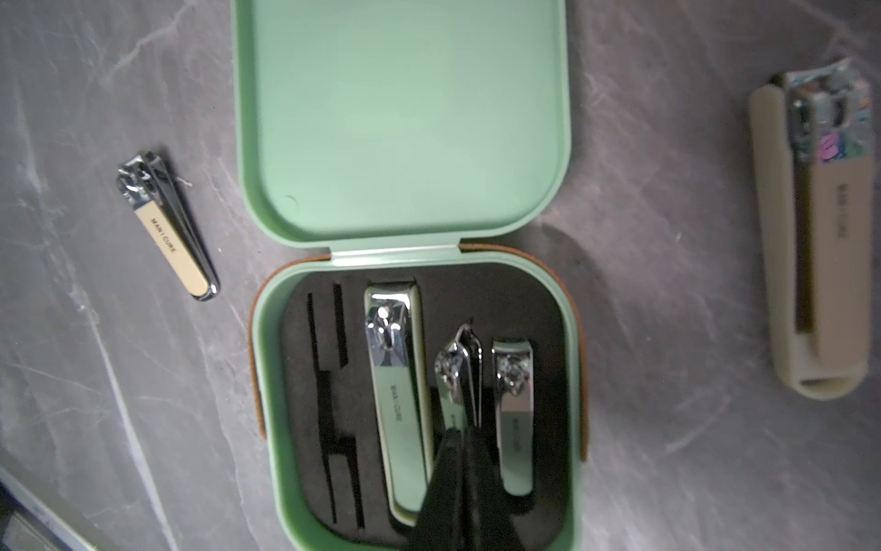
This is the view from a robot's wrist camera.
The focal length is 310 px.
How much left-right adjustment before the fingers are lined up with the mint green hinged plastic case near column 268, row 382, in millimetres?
67 mm to the left
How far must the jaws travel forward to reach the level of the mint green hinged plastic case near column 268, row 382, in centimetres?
2.4 cm
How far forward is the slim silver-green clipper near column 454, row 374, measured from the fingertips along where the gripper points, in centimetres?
1.4 cm
